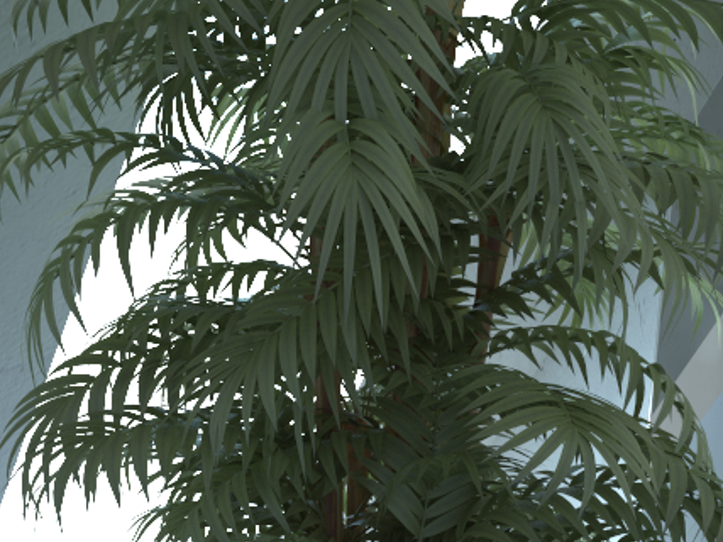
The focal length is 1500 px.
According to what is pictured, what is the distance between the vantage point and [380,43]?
4.07ft

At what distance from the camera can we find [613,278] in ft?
4.79

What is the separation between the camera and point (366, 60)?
124 cm

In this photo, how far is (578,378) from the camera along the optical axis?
3.15 metres

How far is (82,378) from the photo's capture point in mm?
1443

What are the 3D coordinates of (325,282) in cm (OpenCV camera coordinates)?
(-4, 1, 158)

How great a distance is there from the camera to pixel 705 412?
2.84m

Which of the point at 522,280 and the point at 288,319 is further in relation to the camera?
the point at 522,280

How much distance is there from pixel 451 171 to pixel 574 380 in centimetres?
191

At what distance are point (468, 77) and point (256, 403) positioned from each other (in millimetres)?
386

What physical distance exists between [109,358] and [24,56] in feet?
3.01

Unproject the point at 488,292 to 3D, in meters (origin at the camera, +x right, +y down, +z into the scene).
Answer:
(0.13, 0.02, 1.59)

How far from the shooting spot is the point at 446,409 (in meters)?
1.57

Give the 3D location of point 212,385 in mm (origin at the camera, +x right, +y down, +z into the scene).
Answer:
(-133, 103, 1354)

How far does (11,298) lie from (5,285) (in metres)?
0.03

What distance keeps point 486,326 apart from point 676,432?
4.64ft

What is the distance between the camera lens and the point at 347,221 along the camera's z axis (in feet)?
3.87

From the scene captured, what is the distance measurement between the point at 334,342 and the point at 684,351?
1668 mm

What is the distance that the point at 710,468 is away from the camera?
147cm
